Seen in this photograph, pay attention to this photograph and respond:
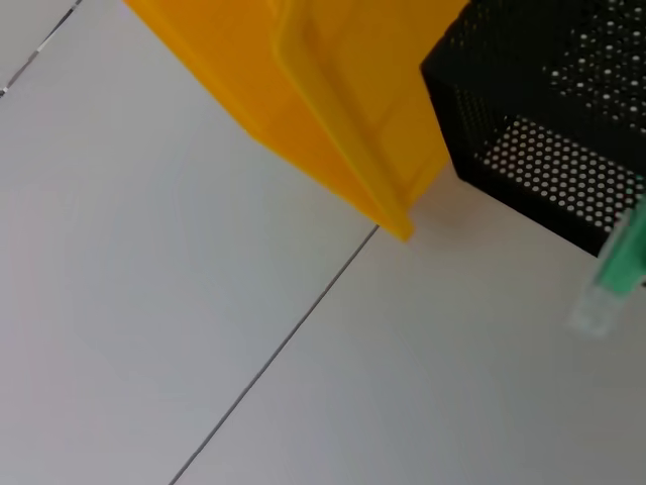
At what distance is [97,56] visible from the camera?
57.8 cm

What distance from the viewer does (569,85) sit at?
0.14m

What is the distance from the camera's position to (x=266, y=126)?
1.340 feet

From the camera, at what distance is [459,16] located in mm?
156

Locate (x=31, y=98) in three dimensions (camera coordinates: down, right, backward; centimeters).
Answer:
(-14.0, -27.1, -59.3)

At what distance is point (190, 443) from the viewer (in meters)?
0.41

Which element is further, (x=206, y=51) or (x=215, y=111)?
(x=215, y=111)

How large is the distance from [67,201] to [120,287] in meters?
0.11

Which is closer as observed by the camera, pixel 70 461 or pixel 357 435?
pixel 357 435

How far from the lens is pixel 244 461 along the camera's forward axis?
390 millimetres

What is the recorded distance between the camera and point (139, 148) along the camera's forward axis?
0.52 m

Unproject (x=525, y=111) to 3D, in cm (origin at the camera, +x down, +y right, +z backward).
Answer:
(-3.1, 4.8, -14.2)

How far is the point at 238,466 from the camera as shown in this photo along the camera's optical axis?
39.1 cm

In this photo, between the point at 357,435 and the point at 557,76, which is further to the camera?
the point at 357,435

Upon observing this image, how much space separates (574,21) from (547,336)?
240 millimetres

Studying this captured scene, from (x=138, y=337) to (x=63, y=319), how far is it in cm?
7.6

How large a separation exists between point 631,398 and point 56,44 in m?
0.58

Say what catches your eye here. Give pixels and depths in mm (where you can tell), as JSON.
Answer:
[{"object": "black mesh pen holder", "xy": [545, 132]}, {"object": "yellow trash can", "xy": [333, 100], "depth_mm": 235}, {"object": "green glue stick", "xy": [621, 268]}]
